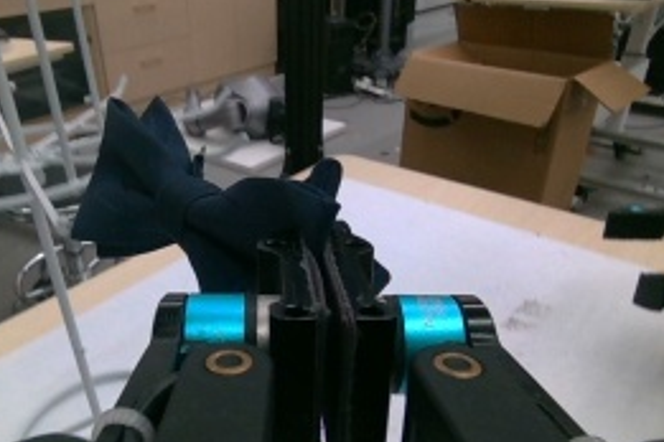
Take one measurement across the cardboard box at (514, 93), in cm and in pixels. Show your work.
True size ~ 58.7 cm
Edge pixels: (407, 65), (594, 115)
Size in the image = sqrt((594 - 407)**2 + (115 - 65)**2) = 194 px
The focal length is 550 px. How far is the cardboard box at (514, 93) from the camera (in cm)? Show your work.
Depth = focal length * true size / size in the image = 550 * 58.7 / 194 = 166.4 cm
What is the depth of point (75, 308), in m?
0.512
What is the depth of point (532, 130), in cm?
162.4
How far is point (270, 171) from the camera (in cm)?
222.3
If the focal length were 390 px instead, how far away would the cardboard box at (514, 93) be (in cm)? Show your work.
Depth = focal length * true size / size in the image = 390 * 58.7 / 194 = 118.0 cm
